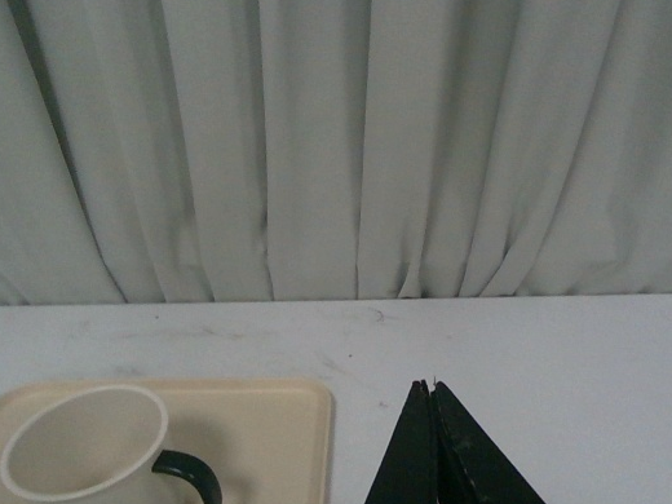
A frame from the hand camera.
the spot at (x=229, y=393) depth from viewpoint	47.9 centimeters
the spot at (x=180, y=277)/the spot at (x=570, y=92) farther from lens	the spot at (x=180, y=277)
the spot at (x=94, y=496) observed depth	28.3 centimeters
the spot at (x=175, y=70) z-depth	45.4 centimeters
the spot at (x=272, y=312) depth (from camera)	60.1 centimeters
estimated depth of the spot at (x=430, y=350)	52.5 centimeters
